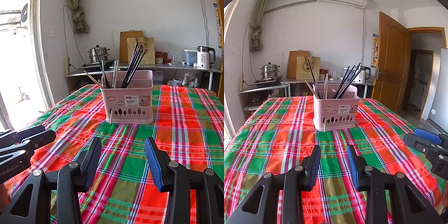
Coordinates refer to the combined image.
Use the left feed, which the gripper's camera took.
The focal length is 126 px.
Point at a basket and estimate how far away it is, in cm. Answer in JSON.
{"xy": [129, 102], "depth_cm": 35.0}
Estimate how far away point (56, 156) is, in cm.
26.5
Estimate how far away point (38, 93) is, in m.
1.363
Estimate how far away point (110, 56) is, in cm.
169.7
